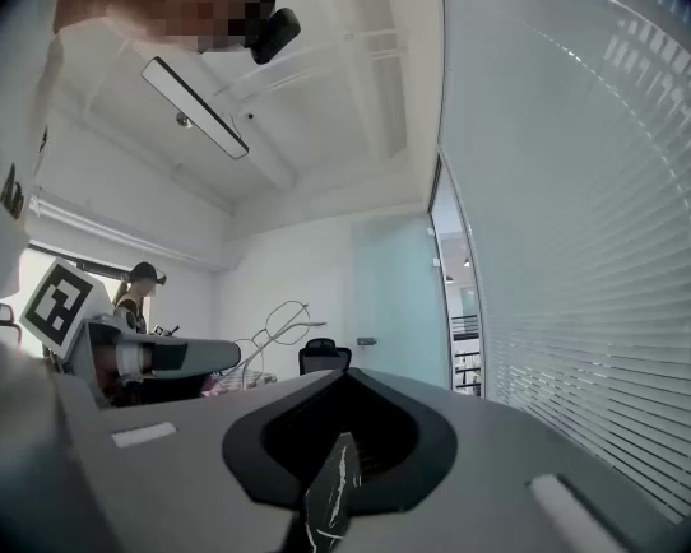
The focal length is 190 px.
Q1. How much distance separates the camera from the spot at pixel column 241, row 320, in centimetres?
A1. 263.9 centimetres

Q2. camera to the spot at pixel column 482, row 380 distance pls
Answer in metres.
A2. 0.818 metres

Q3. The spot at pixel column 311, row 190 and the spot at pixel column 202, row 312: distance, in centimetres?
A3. 268.8 centimetres

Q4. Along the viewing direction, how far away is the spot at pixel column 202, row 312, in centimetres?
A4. 275.6 centimetres

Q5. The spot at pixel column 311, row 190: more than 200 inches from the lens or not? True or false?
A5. False

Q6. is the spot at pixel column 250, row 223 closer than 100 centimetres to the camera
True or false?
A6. False

